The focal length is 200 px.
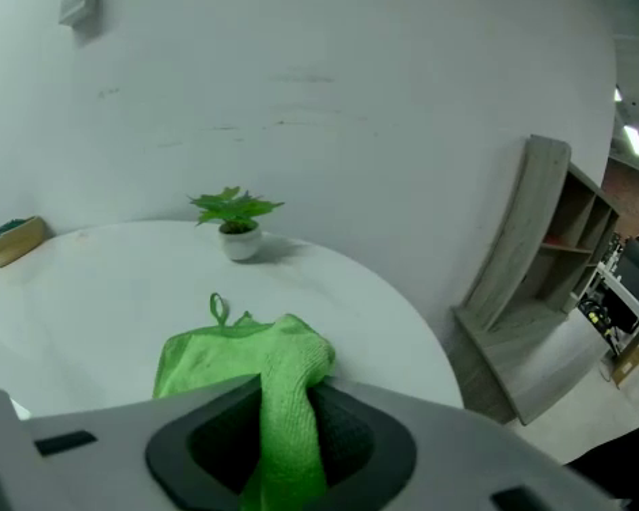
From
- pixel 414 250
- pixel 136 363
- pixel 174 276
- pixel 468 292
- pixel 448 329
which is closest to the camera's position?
pixel 136 363

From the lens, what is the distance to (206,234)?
328 mm

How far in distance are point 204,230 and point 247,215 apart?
170mm

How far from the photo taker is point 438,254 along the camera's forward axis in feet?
1.92

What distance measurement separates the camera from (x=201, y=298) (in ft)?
0.65

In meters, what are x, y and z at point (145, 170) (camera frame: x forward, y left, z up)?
(0.340, 0.375, 0.201)

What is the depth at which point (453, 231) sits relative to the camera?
1.797 feet

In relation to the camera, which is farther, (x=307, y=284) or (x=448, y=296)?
(x=448, y=296)

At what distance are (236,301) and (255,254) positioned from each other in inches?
3.74

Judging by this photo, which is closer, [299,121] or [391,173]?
[299,121]

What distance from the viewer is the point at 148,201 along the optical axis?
37.5 cm

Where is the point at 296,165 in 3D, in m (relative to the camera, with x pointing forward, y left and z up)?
(0.405, 0.043, 0.187)

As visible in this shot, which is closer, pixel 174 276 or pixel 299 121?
pixel 174 276

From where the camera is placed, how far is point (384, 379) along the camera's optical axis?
0.14 meters

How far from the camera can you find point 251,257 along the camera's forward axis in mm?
275

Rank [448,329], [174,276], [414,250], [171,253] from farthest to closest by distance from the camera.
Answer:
[448,329] > [414,250] > [171,253] > [174,276]

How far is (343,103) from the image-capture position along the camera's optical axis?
1.168 feet

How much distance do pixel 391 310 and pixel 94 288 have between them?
0.39 metres

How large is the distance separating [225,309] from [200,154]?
34.6 cm

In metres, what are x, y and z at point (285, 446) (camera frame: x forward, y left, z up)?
(0.072, 0.012, -0.090)

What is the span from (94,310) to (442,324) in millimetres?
1029

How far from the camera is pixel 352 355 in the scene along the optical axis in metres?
0.16

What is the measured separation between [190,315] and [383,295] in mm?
213
